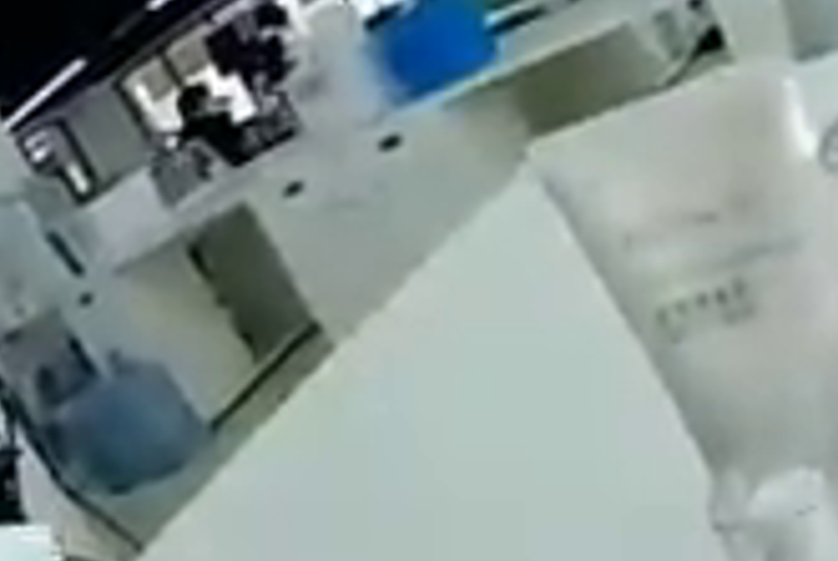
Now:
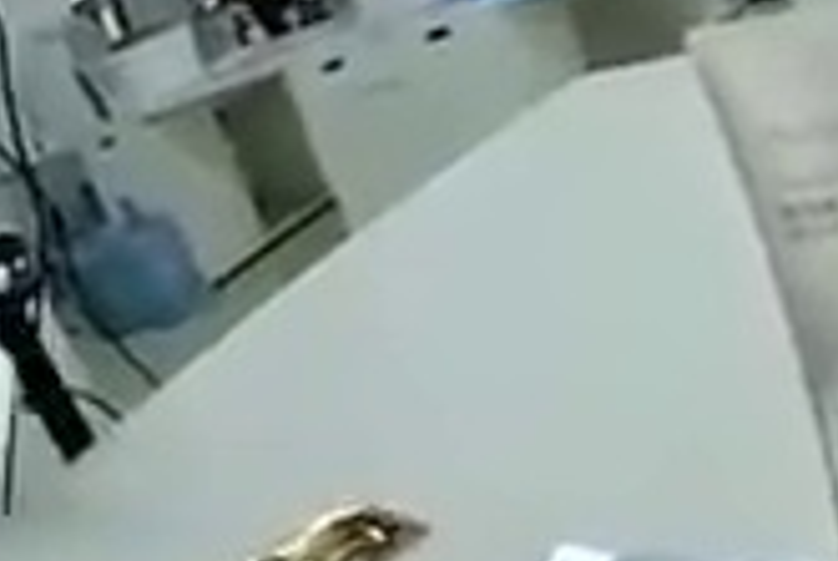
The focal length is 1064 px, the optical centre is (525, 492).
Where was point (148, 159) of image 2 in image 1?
[127, 309]
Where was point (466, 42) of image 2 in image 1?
[417, 148]
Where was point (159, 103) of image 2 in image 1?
[129, 252]
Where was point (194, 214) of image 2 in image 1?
[182, 357]
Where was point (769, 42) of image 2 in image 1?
[609, 142]
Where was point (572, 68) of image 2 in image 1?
[514, 162]
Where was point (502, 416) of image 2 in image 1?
[467, 538]
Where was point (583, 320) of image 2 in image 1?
[540, 425]
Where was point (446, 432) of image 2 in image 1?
out of view
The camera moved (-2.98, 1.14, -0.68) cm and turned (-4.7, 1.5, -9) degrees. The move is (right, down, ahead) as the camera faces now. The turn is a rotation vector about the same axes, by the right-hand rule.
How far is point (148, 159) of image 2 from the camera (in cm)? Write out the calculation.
Match in image 1: (127, 309)
Lens distortion: too large to triangulate
Depth by eye ~ 347.2 cm
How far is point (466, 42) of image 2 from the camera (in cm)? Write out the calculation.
Match in image 1: (417, 148)
Lens distortion: too large to triangulate
Depth by eye ~ 265.8 cm
